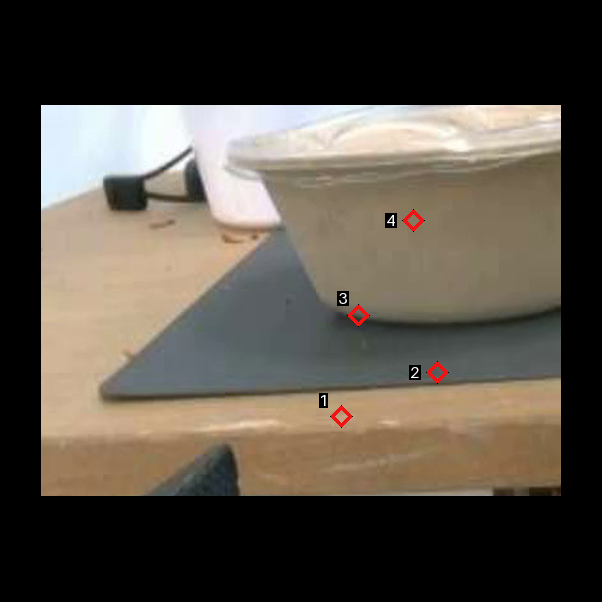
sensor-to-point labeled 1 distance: 23.1 cm
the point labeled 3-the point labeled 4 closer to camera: The point labeled 4
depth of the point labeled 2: 24.5 cm
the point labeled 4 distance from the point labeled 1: 6.8 cm
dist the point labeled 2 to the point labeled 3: 6.3 cm
